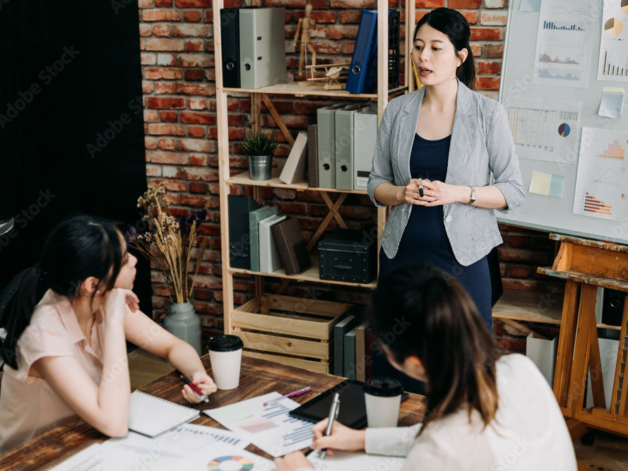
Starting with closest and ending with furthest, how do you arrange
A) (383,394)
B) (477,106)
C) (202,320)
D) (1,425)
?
(383,394) → (1,425) → (477,106) → (202,320)

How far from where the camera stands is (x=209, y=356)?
1735 mm

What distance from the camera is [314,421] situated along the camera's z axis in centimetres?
146

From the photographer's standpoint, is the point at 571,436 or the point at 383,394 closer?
the point at 383,394

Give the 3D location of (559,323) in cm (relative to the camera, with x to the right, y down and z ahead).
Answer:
(96, 34, 270)

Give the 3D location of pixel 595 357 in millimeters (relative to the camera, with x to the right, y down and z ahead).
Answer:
(1061, 461, 2606)

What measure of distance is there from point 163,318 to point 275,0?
1.70 meters

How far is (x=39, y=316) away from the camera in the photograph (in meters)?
1.57

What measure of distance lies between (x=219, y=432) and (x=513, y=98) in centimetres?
183

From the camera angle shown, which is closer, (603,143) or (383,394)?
(383,394)

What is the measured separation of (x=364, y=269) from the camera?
9.91 ft

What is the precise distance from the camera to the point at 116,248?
62.7 inches

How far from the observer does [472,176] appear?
2.29 metres

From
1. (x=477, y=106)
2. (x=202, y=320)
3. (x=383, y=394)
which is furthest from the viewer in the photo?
(x=202, y=320)

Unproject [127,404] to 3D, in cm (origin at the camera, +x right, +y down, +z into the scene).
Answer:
(-39, 36, 146)

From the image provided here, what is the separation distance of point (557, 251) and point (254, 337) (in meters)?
1.43

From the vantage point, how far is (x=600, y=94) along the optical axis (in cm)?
246

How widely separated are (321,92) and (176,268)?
121 cm

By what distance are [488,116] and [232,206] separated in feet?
4.54

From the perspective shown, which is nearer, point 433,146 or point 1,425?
point 1,425

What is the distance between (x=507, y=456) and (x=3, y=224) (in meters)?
1.88

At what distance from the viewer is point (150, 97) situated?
3628 mm

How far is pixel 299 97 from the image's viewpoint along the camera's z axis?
11.0ft
